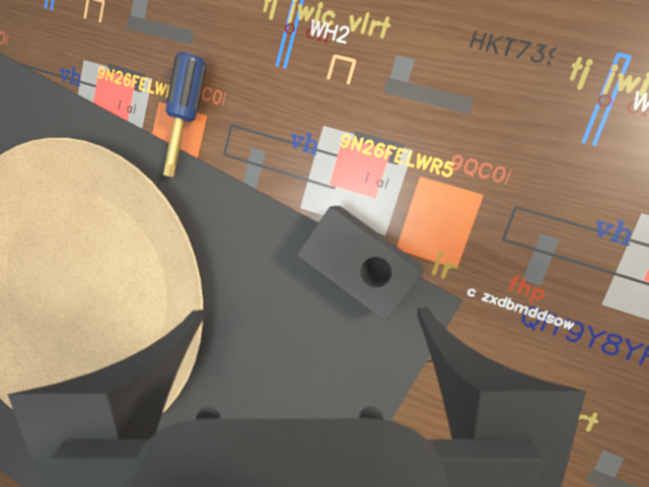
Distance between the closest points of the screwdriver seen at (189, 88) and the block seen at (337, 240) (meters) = 0.128
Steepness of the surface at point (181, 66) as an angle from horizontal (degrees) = 8
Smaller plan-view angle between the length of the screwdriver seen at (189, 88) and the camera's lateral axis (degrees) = 75
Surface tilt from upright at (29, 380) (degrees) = 69
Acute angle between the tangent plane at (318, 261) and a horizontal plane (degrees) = 0
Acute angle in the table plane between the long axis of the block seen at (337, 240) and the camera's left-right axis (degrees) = 35
